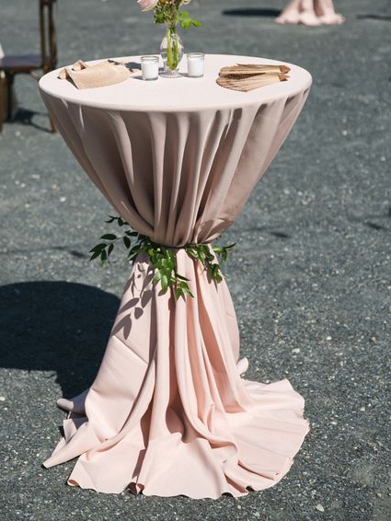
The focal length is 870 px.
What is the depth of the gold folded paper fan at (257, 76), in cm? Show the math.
Endpoints: (217, 78), (288, 78)
Actual span ≈ 23.6 cm
Span in pixels = 288 − 217 = 71 px
Distance = focal length × actual span ÷ span in pixels = 870 × 23.6 ÷ 71 = 289.2 cm
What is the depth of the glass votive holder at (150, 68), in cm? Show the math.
Endpoints: (150, 55), (150, 80)
Actual span ≈ 8.7 cm
Span in pixels = 80 − 55 = 25 px
Distance = focal length × actual span ÷ span in pixels = 870 × 8.7 ÷ 25 = 302.8 cm
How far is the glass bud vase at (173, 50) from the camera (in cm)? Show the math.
Endpoints: (169, 29), (169, 77)
Actual span ≈ 17.3 cm
Span in pixels = 77 − 29 = 48 px
Distance = focal length × actual span ÷ span in pixels = 870 × 17.3 ÷ 48 = 313.6 cm
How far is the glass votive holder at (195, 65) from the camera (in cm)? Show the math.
Endpoints: (195, 53), (195, 77)
Actual span ≈ 8.7 cm
Span in pixels = 77 − 53 = 24 px
Distance = focal length × actual span ÷ span in pixels = 870 × 8.7 ÷ 24 = 315.4 cm
